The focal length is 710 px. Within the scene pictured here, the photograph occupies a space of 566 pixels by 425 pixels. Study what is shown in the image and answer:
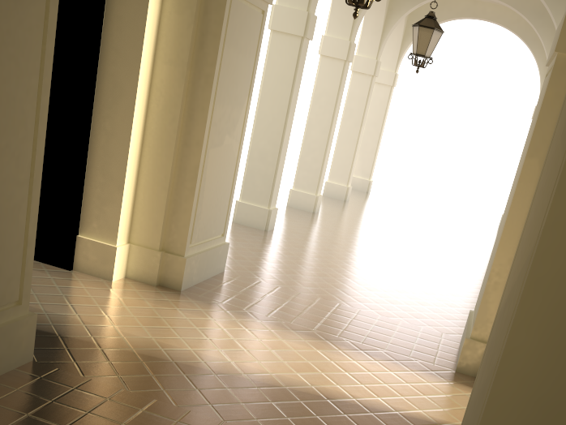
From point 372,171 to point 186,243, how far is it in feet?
55.1

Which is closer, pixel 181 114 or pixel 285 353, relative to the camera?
pixel 285 353

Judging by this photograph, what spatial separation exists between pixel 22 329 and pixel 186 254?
3.28 meters

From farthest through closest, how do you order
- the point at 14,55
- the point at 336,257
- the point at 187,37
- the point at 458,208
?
the point at 458,208, the point at 336,257, the point at 187,37, the point at 14,55

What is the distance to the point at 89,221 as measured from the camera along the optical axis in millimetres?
8765

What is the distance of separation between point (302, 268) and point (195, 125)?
146 inches

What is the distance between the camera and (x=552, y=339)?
135 inches

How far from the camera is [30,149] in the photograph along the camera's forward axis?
219 inches

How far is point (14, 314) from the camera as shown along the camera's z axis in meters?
5.76

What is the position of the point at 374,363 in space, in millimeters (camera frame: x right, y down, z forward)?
(1009, 1661, 7704)

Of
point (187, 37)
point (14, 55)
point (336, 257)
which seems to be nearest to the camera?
point (14, 55)

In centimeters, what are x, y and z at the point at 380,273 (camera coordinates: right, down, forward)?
(172, 106, 1245)

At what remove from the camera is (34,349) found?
626 cm

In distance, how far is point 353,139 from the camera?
21.2 metres

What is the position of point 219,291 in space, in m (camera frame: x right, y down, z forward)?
(-0.83, 1.02, 9.25)

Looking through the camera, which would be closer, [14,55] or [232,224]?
[14,55]

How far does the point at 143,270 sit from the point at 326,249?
5.28m

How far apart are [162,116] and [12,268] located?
3.49 meters

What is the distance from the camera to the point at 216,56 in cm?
855

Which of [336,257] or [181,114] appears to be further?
[336,257]

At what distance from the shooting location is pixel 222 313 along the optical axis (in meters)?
8.37

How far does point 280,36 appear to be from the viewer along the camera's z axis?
13648 mm

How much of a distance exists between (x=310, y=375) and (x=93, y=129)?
3.89 metres
